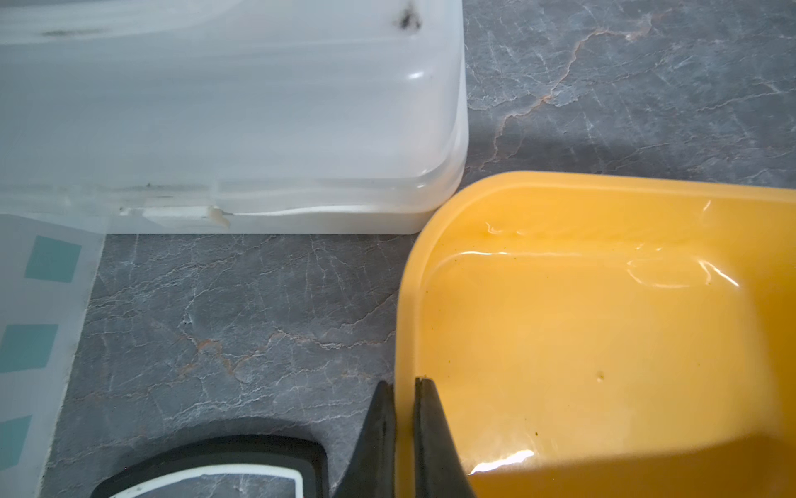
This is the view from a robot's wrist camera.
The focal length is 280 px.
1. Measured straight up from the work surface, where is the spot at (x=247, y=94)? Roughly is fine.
~0.12 m
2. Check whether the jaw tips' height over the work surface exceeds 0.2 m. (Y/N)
N
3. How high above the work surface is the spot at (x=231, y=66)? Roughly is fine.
~0.13 m
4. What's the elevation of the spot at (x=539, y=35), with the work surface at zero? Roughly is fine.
~0.00 m
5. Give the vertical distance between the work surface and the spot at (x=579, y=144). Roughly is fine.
~0.00 m
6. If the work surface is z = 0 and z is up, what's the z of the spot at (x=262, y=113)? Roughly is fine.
~0.12 m
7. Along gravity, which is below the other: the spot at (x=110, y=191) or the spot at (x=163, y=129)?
the spot at (x=110, y=191)
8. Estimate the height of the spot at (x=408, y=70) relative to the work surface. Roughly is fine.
~0.13 m
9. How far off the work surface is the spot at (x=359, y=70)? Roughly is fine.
~0.13 m
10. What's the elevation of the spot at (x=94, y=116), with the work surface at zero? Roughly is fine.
~0.12 m
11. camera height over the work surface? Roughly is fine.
~0.19 m
